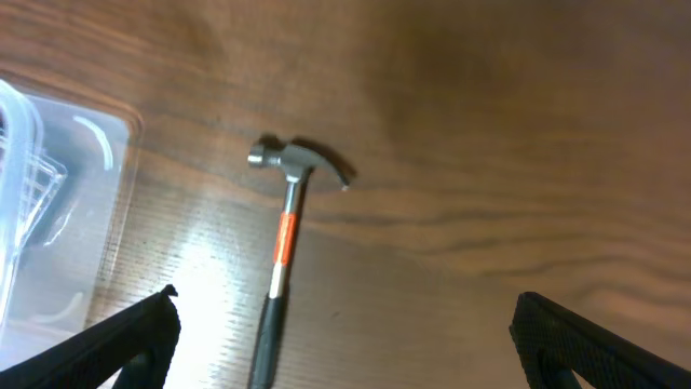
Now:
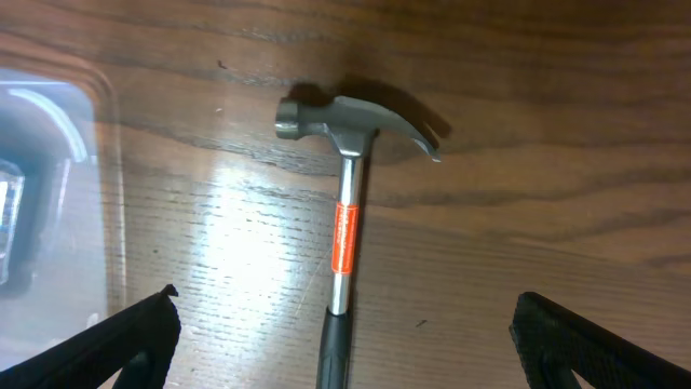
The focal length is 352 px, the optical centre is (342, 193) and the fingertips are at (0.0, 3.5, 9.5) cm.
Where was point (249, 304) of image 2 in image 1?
[208, 291]
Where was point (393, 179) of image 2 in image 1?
[320, 204]
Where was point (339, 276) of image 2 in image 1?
[278, 266]
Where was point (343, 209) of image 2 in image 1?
[285, 216]
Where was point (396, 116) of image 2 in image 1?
[324, 159]
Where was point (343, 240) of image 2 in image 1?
[283, 237]
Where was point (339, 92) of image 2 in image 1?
[290, 143]
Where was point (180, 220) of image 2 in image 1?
[169, 220]
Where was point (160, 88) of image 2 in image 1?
[175, 128]
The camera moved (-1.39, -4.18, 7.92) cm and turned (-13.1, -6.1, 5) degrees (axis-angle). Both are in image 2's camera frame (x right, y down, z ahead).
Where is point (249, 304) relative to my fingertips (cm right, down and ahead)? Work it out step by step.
In image 1: (208, 291)
Lens distortion: small
With the camera's turn undone = (208, 291) rotated by (13.1, 6.1, -5) degrees = (259, 215)
Shift in y = 215 − 304 = -89 px
Pixels from centre = 215 − 193 = 22 px
Depth = (focal length × move down − pixels from centre × move ahead) / shift = (352 × (-4.18) − 22 × 7.92) / (-89) = (-1471.36 − 174.24) / (-89) = -1645.6 / (-89) = 18.5 cm
Right of the camera = (x − centre x) × depth / focal length = (249 − 342) × 18.5 / 352 = -4.9 cm
Down from the camera = (y − centre y) × depth / focal length = (304 − 193) × 18.5 / 352 = 5.8 cm
From the fingertips = (right, down, depth) − fingertips = (-4.9, 5.8, 18.5) − (0.0, 3.5, 9.5) = (-4.9, 2.3, 9.0) cm
If I closed now, would that point be between the fingertips? no
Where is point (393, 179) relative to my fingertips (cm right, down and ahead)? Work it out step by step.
In image 1: (320, 204)
Lens distortion: small
With the camera's turn undone = (320, 204) rotated by (13.1, 6.1, -5) degrees = (355, 123)
Shift in y = 123 − 179 = -56 px
Pixels from centre = 123 − 193 = -70 px
Depth = (focal length × move down − pixels from centre × move ahead) / shift = (352 × (-4.18) − (-70) × 7.92) / (-56) = (-1471.36 − (-554.4)) / (-56) = -916.96 / (-56) = 16.4 cm
Right of the camera = (x − centre x) × depth / focal length = (393 − 342) × 16.4 / 352 = 2.4 cm
Down from the camera = (y − centre y) × depth / focal length = (179 − 193) × 16.4 / 352 = -0.7 cm
From the fingertips = (right, down, depth) − fingertips = (2.4, -0.7, 16.4) − (0.0, 3.5, 9.5) = (2.4, -4.2, 6.9) cm
If I closed now, would that point be between the fingertips? no
